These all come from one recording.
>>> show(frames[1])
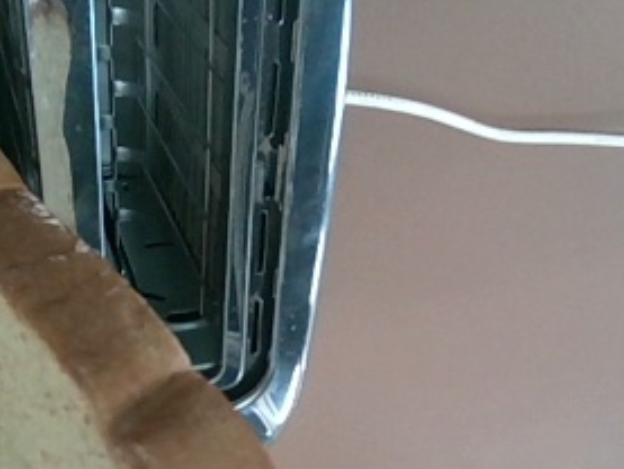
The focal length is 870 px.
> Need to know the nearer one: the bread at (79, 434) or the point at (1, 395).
bread at (79, 434)
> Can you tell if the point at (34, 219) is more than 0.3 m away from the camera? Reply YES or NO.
NO
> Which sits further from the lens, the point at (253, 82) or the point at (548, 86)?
point at (548, 86)
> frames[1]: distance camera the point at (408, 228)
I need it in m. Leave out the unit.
0.516
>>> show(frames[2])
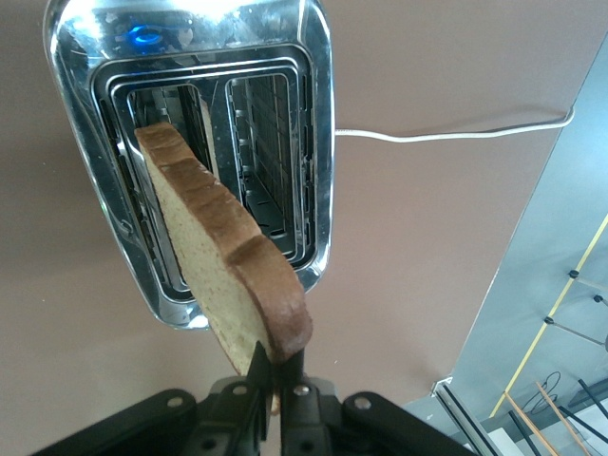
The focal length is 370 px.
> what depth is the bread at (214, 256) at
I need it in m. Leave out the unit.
0.156
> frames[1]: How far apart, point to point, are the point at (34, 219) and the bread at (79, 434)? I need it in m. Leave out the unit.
0.048
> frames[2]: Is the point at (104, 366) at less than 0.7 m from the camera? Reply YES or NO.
YES
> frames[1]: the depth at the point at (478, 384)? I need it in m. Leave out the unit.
0.606
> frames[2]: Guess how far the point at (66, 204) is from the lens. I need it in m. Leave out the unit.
0.383
